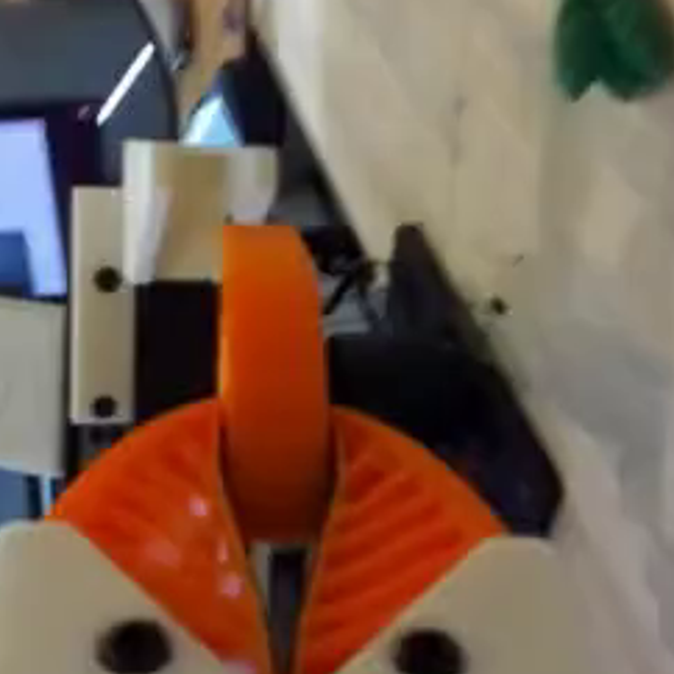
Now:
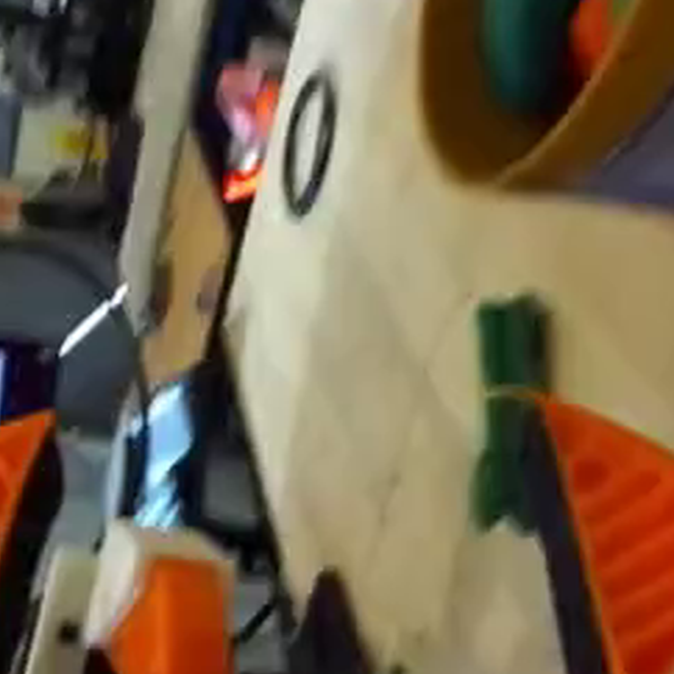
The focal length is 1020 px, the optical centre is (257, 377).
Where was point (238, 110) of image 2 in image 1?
out of view
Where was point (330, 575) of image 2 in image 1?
[407, 228]
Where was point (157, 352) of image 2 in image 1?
[191, 80]
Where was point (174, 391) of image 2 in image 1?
[214, 103]
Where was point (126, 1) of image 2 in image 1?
out of view
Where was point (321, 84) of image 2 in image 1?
out of view
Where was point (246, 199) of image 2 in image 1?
out of view
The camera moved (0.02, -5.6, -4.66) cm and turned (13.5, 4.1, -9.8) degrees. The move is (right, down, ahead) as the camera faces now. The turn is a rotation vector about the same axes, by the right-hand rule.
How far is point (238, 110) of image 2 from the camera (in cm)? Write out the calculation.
In image 1: out of view, so can't triangulate
Depth by eye ~ 108.9 cm
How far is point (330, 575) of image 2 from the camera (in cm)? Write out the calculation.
In image 1: (407, 228)
Lens distortion: small
Corrected for the turn = (407, 228) rotated by (-13.5, -4.1, 9.8) degrees = (335, 490)
Disparity in y = 490 - 575 = -85 px
Pixels from centre = 490 - 377 = 113 px
Depth = (focal length * move down - pixels from centre * move ahead) / disparity = (1020 * (-5.6) - 113 * (-4.66)) / (-85) = (-5712 - (-526.58)) / (-85) = -5185.42 / (-85) = 61.0 cm
